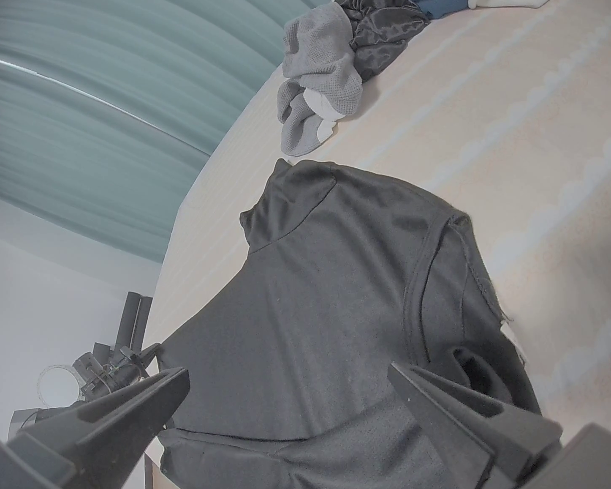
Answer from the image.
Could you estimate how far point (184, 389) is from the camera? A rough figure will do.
3in
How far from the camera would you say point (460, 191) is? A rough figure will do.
6in
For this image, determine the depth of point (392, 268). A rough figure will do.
6in
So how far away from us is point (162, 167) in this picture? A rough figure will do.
58in
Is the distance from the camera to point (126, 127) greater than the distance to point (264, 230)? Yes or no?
yes
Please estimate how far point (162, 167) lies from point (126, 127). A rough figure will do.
16in
